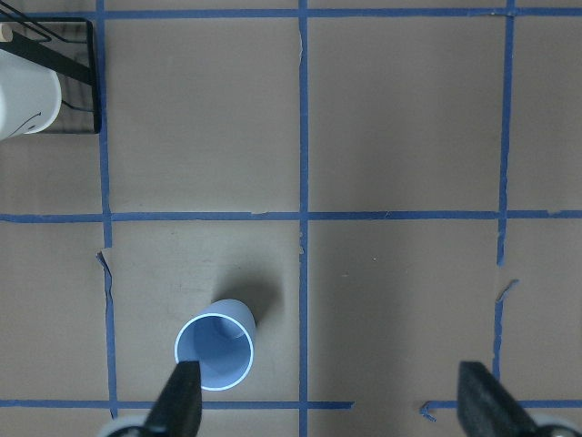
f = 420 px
Distance from camera to the point at [153, 27]: does it exceed 100 centimeters? Answer: no
What's the camera depth reading for the point at [35, 118]? Answer: 41.0 centimeters or so.
How long would a straight line from the point at [393, 95] to the point at [46, 274] be? Answer: Estimated: 47.8 centimeters.
